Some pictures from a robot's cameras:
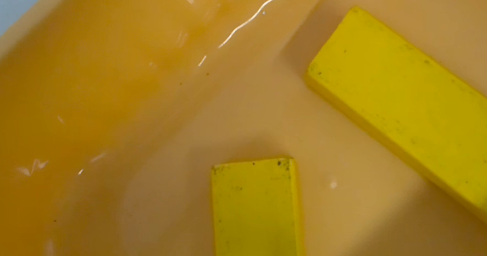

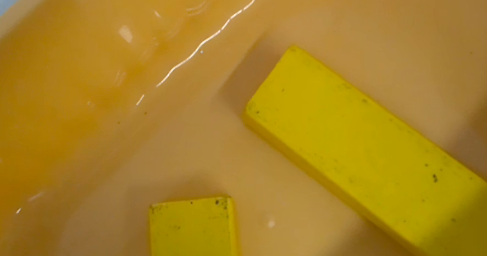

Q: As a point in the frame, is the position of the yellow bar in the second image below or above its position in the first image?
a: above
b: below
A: b
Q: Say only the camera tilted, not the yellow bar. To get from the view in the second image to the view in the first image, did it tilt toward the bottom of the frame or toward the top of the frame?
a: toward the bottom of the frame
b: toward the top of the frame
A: a
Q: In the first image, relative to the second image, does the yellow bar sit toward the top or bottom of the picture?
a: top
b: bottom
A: a
